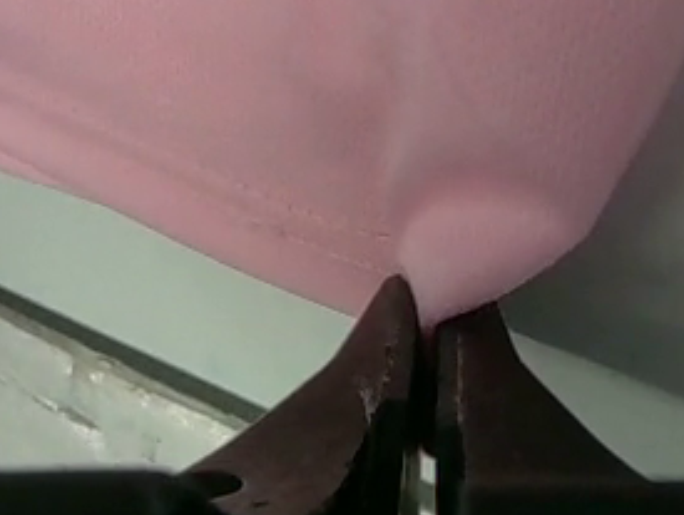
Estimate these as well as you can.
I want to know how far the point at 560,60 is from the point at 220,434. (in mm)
About 125mm
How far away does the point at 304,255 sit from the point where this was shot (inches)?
About 6.3in
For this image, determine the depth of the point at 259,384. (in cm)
About 19.2cm
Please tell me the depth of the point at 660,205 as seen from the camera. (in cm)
About 12.1cm
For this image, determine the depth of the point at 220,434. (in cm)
About 20.9cm
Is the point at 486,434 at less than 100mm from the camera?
Yes
